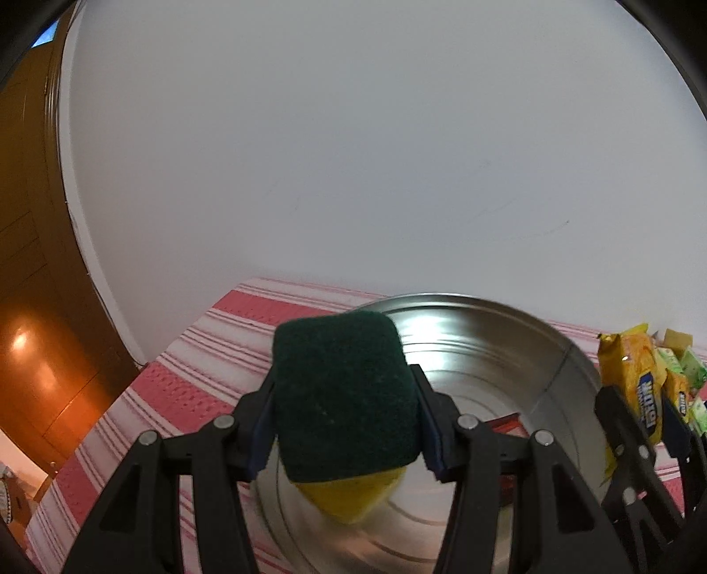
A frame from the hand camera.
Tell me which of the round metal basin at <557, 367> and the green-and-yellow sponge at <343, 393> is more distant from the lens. The round metal basin
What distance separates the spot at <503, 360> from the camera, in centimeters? 22.3 centimeters
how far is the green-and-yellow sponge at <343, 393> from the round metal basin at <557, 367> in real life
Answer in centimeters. 21.2 centimeters
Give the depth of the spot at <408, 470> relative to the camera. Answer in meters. 0.172 meters
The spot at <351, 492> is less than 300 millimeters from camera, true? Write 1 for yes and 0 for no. 1
